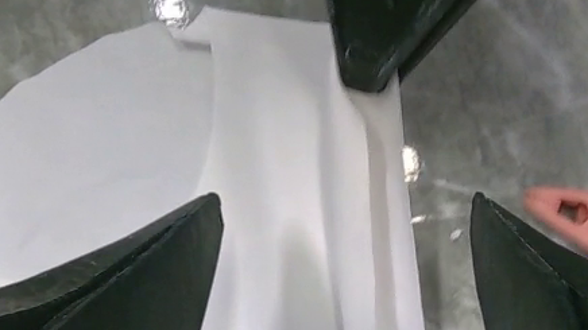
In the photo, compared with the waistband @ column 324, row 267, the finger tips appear higher.
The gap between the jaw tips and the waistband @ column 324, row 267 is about 61 millimeters.
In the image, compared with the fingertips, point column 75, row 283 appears lower.
